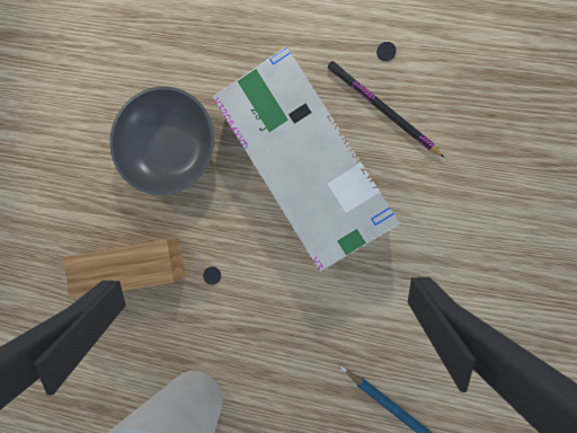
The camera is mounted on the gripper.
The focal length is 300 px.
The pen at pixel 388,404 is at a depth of 28 centimetres.
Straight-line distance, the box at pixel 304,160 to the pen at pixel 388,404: 24 centimetres.
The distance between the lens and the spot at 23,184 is 33 centimetres.
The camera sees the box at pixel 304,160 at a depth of 26 centimetres.
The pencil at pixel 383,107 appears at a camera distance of 28 centimetres.
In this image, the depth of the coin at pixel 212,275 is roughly 30 centimetres.
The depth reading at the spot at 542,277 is 28 centimetres.
